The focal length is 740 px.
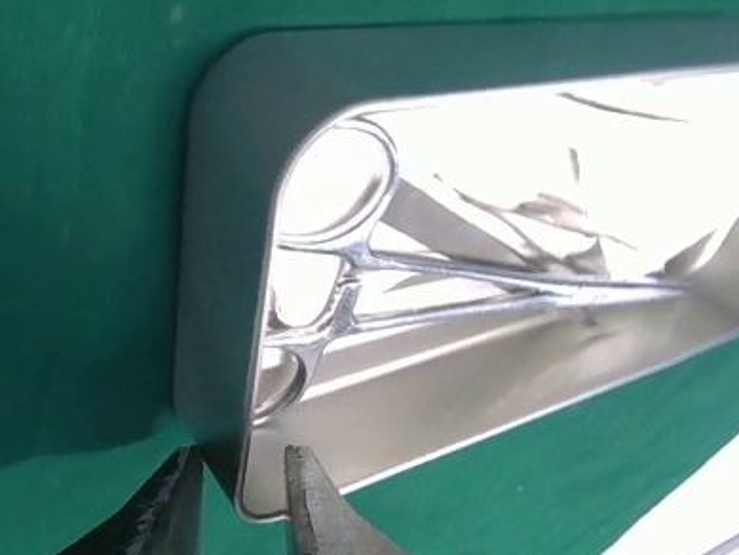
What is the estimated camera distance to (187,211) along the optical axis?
0.123m

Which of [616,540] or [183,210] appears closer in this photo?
[183,210]

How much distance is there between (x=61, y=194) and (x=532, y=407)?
13.6 centimetres

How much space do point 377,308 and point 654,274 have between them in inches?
4.24

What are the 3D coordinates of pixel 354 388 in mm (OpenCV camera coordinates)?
(-4, 27, 177)

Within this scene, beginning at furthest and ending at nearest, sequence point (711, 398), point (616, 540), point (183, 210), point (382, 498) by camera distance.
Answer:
point (616, 540) → point (711, 398) → point (382, 498) → point (183, 210)

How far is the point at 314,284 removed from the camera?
146 millimetres

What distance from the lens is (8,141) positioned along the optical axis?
101mm

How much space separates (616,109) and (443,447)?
0.087 meters

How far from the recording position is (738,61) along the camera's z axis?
0.152m

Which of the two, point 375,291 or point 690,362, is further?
point 690,362

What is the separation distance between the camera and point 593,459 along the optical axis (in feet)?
1.044

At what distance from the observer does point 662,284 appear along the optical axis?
0.239m

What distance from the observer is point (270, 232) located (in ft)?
0.334

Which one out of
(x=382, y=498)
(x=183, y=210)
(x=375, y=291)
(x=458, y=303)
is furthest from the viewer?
(x=382, y=498)

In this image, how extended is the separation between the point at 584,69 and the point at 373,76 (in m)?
0.042

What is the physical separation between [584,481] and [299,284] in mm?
229

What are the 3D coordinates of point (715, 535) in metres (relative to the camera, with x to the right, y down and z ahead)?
(0.256, 0.193, 0.567)

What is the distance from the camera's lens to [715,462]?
1.443ft

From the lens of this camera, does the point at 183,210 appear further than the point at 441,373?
No

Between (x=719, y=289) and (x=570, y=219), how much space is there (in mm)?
90

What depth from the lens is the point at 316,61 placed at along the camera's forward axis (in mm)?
108

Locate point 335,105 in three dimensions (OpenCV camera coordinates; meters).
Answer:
(-0.005, -0.022, 0.098)
